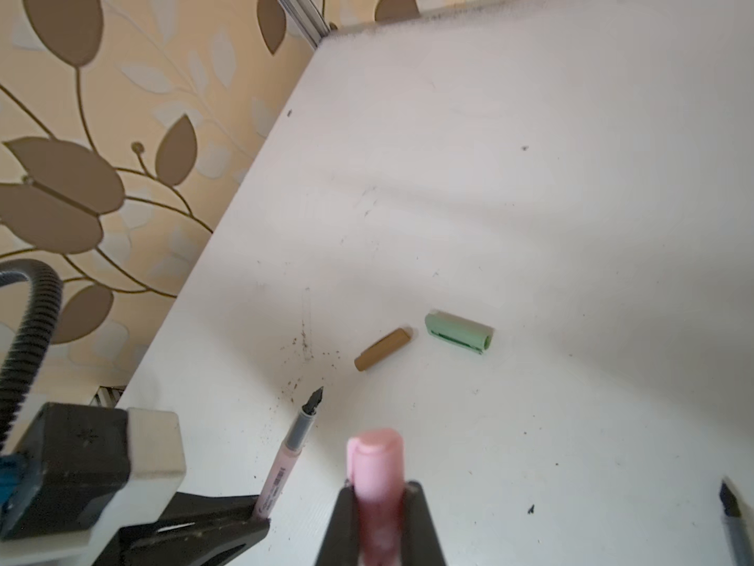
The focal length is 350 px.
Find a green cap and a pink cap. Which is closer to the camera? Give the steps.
Green cap: pixel (454, 329), depth ~ 28.9 cm
Pink cap: pixel (377, 447), depth ~ 8.2 cm
Compare the depths: 8.2 < 28.9
Answer: pink cap
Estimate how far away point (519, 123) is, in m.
0.336
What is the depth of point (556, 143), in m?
0.307
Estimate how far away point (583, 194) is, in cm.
28.0
